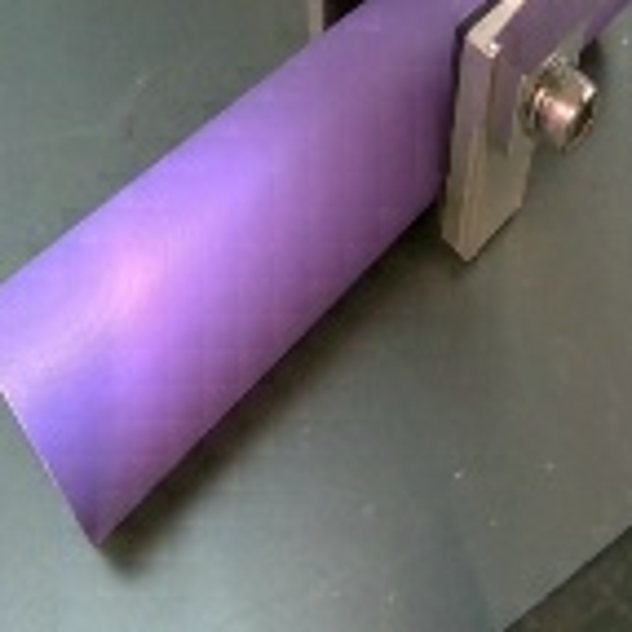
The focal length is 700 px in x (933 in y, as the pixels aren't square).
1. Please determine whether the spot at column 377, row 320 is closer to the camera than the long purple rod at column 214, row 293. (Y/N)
N.
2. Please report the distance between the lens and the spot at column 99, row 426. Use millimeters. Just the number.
106
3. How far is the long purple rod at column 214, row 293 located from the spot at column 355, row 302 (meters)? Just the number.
0.033
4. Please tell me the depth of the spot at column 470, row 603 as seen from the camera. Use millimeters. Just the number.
110
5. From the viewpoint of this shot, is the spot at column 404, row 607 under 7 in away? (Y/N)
Y.
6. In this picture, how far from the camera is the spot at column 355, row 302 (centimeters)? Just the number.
13.6
